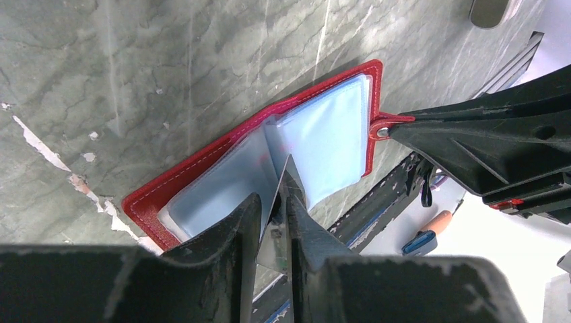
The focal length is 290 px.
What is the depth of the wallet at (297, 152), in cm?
17.8
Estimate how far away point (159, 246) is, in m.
0.150
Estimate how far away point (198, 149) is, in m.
0.141
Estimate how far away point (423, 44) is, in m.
0.237
